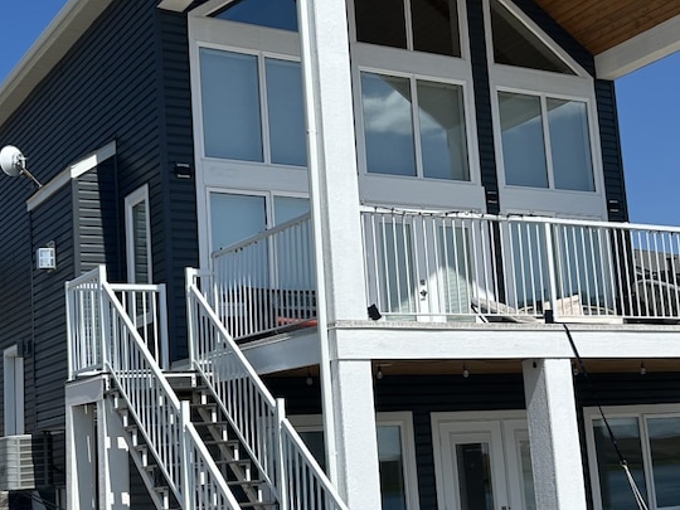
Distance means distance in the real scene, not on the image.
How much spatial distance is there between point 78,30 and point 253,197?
3.84 meters

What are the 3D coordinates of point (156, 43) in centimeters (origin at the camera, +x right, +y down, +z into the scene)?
(-199, -229, 1238)

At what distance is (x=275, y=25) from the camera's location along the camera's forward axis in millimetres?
13123

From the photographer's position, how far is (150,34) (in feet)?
41.2

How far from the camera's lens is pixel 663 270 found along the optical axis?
13044 mm

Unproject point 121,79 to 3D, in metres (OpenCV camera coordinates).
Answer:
(-2.58, -2.07, 13.46)

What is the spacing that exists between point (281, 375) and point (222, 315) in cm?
90

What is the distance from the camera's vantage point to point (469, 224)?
10606 millimetres

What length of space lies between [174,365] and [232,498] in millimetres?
3907

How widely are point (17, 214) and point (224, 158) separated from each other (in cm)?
625

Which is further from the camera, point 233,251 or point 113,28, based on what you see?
point 113,28

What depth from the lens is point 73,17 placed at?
14.2 meters

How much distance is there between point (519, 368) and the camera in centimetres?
1323

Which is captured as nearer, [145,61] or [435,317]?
[435,317]

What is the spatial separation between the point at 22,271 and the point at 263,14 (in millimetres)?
6509

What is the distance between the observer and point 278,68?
13.2 metres

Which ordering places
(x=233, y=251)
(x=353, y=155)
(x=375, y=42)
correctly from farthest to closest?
(x=375, y=42) > (x=233, y=251) > (x=353, y=155)

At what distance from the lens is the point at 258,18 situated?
13.0 meters

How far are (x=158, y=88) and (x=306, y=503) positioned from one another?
17.5 ft

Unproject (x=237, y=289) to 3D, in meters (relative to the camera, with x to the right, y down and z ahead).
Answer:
(-1.03, 0.34, 11.46)

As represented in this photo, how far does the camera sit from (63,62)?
50.8 ft

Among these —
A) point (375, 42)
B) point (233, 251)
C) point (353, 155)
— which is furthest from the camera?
point (375, 42)

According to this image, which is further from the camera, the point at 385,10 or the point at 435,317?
the point at 385,10
